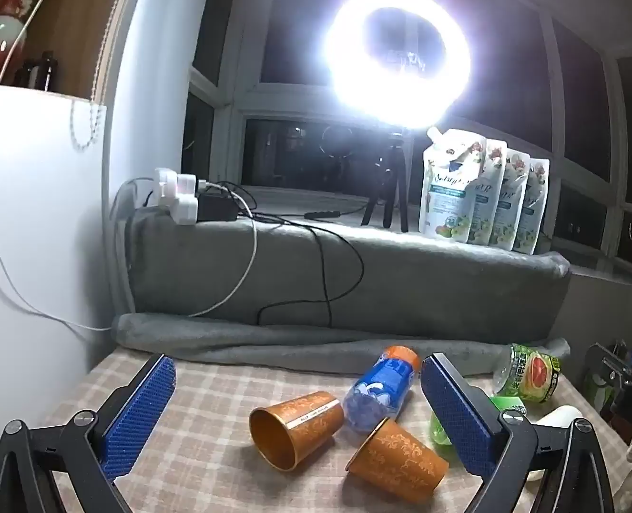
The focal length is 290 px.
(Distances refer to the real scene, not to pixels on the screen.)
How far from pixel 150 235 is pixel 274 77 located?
0.935m

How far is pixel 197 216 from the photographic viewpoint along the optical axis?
407 mm

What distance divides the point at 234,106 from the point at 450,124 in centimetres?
90.0

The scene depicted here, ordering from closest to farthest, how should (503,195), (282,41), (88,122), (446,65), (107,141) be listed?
1. (88,122)
2. (107,141)
3. (446,65)
4. (503,195)
5. (282,41)

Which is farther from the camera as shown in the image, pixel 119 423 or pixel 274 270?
pixel 274 270

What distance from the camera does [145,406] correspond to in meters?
0.071

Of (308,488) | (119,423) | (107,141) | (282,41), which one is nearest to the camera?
(119,423)

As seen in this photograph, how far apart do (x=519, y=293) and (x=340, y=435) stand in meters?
0.398

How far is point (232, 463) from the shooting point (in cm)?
23.5

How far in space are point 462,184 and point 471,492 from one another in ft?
1.649

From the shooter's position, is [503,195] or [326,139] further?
[326,139]

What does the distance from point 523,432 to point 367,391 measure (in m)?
0.262

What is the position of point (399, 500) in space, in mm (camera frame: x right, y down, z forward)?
(88, 238, 205)

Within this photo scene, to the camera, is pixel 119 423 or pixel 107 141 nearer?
pixel 119 423

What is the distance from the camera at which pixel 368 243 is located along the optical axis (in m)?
0.418

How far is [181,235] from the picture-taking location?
0.407 metres

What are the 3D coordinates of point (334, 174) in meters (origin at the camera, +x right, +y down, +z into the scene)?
(0.080, -0.340, 1.178)

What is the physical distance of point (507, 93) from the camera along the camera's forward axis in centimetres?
104.5

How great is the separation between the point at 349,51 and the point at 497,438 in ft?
1.771

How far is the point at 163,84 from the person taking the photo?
1.629ft

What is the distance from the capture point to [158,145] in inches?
21.44

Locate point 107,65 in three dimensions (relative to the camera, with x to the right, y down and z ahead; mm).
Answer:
(-332, -320, 310)

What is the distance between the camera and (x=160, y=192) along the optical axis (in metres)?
0.368
